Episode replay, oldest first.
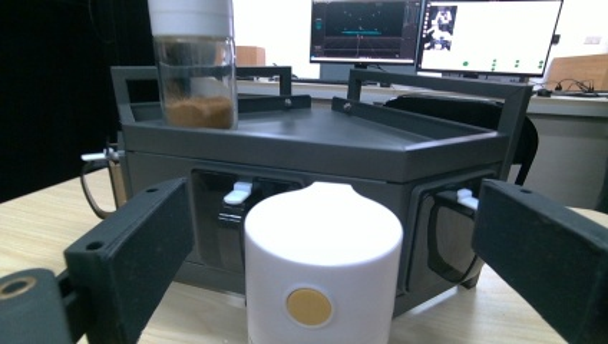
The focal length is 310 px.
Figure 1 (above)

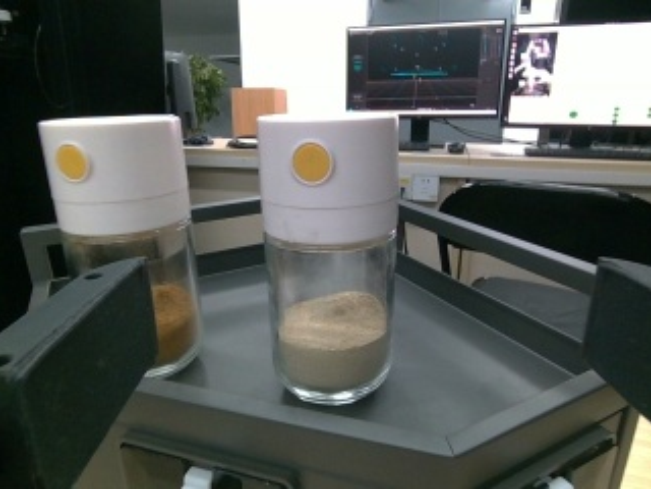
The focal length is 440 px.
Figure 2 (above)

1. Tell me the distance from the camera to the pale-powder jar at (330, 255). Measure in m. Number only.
0.19
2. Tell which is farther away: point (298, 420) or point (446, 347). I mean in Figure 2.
point (446, 347)
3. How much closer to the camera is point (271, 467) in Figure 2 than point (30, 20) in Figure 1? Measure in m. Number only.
1.03
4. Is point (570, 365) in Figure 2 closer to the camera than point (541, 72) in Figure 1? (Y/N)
Y
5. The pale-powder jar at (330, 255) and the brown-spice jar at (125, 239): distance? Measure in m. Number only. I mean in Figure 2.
0.10
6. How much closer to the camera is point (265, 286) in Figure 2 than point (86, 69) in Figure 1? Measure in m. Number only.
1.03
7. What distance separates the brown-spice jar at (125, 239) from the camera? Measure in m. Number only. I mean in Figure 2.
0.21
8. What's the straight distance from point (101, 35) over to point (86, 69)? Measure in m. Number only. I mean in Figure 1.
0.17
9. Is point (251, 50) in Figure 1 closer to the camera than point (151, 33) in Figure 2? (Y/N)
N
